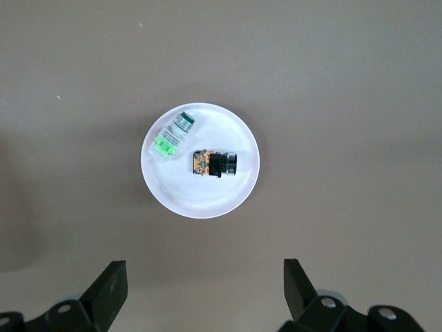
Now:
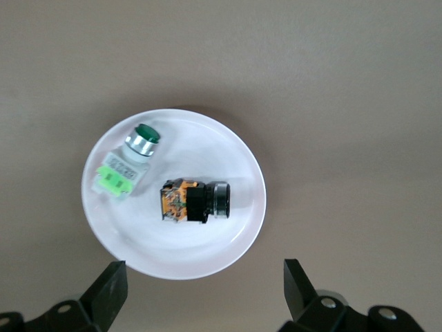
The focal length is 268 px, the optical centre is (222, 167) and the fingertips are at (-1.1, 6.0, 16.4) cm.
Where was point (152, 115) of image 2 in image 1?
[190, 107]
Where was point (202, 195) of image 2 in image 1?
[220, 158]
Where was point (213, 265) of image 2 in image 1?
[221, 209]
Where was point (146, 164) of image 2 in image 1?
[183, 138]
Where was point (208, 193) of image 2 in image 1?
[223, 158]
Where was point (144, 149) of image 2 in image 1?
[186, 127]
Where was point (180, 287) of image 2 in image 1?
[195, 226]
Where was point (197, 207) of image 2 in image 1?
[216, 165]
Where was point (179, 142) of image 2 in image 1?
[205, 125]
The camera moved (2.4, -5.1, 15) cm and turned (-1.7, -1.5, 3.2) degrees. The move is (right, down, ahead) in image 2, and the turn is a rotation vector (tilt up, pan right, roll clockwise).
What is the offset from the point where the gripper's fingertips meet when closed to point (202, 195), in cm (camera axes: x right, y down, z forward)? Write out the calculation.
Same point in image 1: (220, 158)
Lens distortion: small
With the camera's turn undone = (220, 158) rotated by (1.7, 1.5, -3.2) degrees = (226, 150)
Shift in y = 150 - 195 = -45 px
Pixels from centre = 150 - 167 = -17 px
Depth = (focal length × move down - pixels from centre × move ahead) / shift = (268 × (-5.1) - (-17) × 15) / (-45) = (-1366.8 - (-255)) / (-45) = -1111.8 / (-45) = 24.7 cm
Right of the camera = (x - centre x) × depth / focal length = (202 - 222) × 24.7 / 268 = -1.8 cm
Down from the camera = (y - centre y) × depth / focal length = (195 - 167) × 24.7 / 268 = 2.6 cm
From the fingertips = (right, down, depth) - fingertips = (-1.8, 2.6, 24.7) - (-1.1, 6.0, 16.4) = (-0.7, -3.4, 8.3) cm
Would the fingertips close on that exact spot? no
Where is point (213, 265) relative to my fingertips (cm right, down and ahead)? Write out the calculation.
Same point in image 1: (221, 209)
Lens distortion: small
With the camera's turn undone = (221, 209) rotated by (1.7, 1.5, -3.2) degrees = (230, 201)
Shift in y = 201 - 265 = -64 px
Pixels from centre = 201 - 167 = 34 px
Depth = (focal length × move down - pixels from centre × move ahead) / shift = (268 × (-5.1) - 34 × 15) / (-64) = (-1366.8 - 510) / (-64) = -1876.8 / (-64) = 29.3 cm
Right of the camera = (x - centre x) × depth / focal length = (213 - 222) × 29.3 / 268 = -1.0 cm
Down from the camera = (y - centre y) × depth / focal length = (265 - 167) × 29.3 / 268 = 10.7 cm
From the fingertips = (right, down, depth) - fingertips = (-1.0, 10.7, 29.3) - (-1.1, 6.0, 16.4) = (0.1, 4.7, 12.9) cm
Would the fingertips close on that exact spot? no
